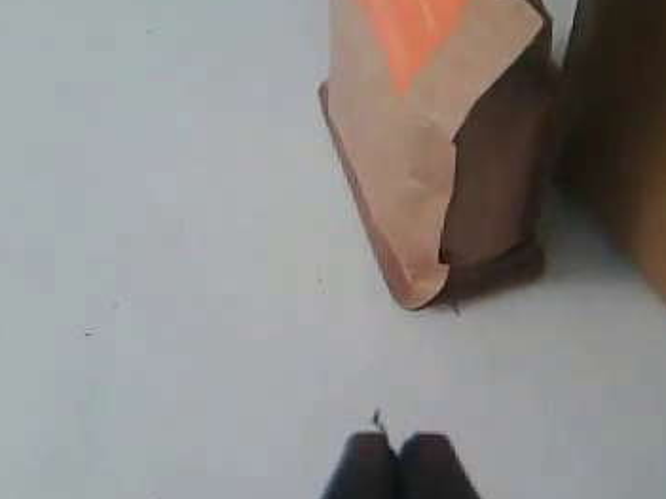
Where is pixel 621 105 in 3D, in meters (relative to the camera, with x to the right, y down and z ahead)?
(0.101, -0.050, 0.322)

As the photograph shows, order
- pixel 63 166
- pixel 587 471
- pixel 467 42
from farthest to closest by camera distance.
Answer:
1. pixel 63 166
2. pixel 587 471
3. pixel 467 42

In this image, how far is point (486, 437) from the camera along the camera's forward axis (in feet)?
1.112

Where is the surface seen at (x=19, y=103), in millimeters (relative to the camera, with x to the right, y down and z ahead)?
(-144, -67, 442)

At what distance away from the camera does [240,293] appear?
0.380 meters

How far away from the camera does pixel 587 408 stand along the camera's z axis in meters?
0.343

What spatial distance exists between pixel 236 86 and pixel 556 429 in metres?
0.216

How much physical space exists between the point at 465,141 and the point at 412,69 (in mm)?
29

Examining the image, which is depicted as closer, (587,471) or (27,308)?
(587,471)

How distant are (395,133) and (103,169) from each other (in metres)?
0.163

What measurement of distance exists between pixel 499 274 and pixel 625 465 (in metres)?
0.087

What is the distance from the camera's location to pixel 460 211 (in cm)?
31.8

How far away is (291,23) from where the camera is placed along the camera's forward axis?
0.460 meters

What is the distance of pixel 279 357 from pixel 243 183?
0.087 m

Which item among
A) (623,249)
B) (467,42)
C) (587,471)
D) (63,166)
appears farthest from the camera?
(63,166)

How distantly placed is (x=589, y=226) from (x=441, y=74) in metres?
0.140

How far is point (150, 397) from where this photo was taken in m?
0.357

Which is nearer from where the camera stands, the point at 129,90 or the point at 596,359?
the point at 596,359

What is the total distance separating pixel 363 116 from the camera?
0.343m

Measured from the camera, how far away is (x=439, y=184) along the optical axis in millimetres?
303

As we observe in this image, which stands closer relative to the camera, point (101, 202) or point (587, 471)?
point (587, 471)

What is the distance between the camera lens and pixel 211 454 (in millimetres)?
343

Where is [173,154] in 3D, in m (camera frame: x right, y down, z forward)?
(-0.071, -0.042, 0.421)
